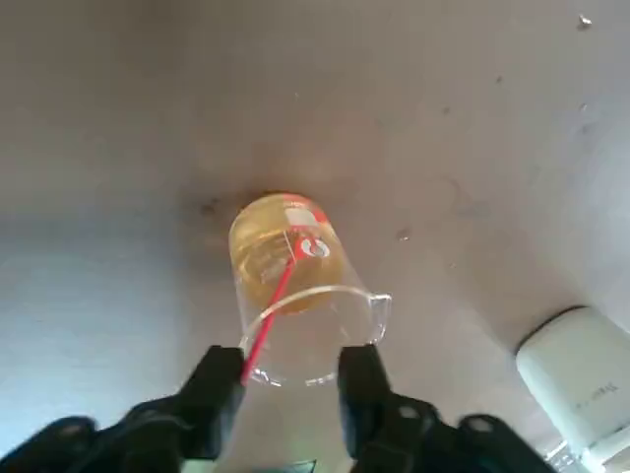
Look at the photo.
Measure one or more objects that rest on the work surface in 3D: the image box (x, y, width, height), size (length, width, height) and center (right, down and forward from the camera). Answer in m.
1. clear glass beaker: [229, 194, 162, 192]; [0.074, 0.072, 0.096]; [-0.011, 0.025, 0.232] m

